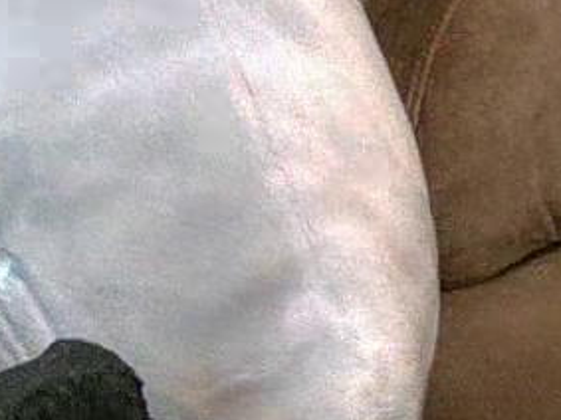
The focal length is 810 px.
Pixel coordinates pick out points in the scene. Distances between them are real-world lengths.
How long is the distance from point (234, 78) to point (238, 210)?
0.083 feet

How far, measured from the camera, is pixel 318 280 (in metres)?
0.152

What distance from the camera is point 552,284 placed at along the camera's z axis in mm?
698

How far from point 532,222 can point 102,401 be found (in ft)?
2.129

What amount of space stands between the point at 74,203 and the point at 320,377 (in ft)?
0.203

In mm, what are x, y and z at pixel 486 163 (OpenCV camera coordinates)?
(166, -37, 642)

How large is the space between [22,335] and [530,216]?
58.8 cm

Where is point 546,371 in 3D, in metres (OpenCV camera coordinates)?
(0.209, 0.127, 0.606)

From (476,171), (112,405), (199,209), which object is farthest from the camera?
(476,171)

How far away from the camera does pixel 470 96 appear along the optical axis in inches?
24.31

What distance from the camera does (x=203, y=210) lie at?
0.508 feet

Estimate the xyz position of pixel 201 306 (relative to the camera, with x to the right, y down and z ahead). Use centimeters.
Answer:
(-1.5, 1.9, 15.6)

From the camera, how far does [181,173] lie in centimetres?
15.6

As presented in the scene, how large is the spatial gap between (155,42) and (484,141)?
50.7cm

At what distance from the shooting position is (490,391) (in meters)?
0.599

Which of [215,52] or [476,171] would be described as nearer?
[215,52]

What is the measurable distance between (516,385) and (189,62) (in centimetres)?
51.1

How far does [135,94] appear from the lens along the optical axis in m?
0.161

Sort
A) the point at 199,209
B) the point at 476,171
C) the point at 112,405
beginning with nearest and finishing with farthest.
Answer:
1. the point at 112,405
2. the point at 199,209
3. the point at 476,171

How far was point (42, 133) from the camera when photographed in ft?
0.558

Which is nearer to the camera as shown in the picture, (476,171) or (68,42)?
(68,42)

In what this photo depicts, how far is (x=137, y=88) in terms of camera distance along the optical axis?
0.529 ft

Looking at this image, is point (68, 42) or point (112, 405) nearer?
point (112, 405)
